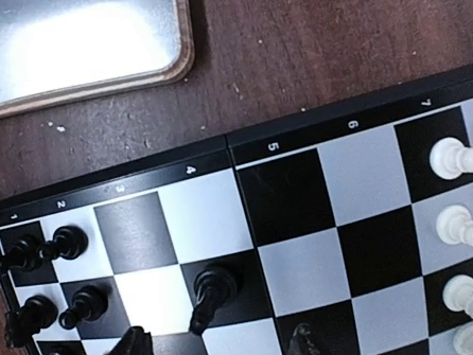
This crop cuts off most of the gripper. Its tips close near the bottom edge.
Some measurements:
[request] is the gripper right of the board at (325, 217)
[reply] No.
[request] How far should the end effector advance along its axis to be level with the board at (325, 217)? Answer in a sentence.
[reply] The remaining forward travel before the fingers are even with the board at (325, 217) is 4.8 cm.
